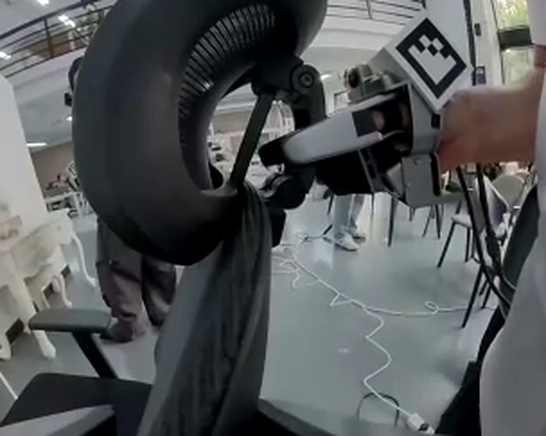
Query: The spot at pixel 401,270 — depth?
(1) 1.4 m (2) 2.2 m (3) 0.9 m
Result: (2) 2.2 m
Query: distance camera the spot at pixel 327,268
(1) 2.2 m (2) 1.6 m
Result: (1) 2.2 m
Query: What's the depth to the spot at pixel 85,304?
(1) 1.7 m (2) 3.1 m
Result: (1) 1.7 m
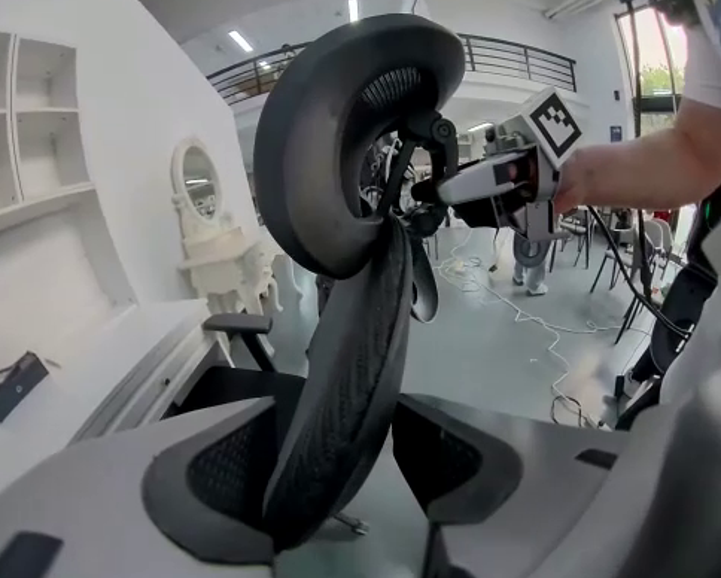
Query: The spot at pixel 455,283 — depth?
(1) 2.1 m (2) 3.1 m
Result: (1) 2.1 m
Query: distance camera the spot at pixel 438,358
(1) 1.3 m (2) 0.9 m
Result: (1) 1.3 m
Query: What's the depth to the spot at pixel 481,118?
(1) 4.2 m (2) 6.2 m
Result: (1) 4.2 m
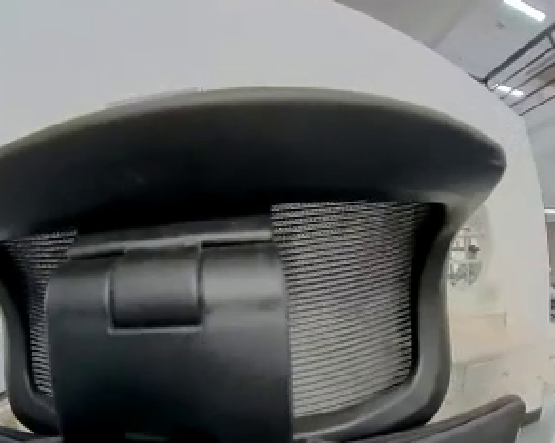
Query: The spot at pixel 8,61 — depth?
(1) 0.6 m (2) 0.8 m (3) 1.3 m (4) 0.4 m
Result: (3) 1.3 m
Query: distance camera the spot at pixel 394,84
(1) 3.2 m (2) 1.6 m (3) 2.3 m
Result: (2) 1.6 m
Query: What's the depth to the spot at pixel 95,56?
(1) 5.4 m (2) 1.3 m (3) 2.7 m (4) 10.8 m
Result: (2) 1.3 m
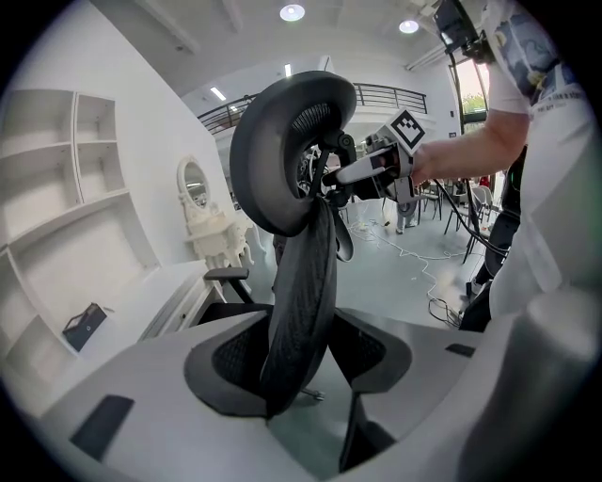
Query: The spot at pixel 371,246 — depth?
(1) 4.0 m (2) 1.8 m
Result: (2) 1.8 m
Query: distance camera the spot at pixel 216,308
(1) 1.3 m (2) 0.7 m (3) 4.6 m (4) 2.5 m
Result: (2) 0.7 m
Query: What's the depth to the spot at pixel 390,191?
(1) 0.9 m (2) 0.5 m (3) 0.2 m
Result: (3) 0.2 m
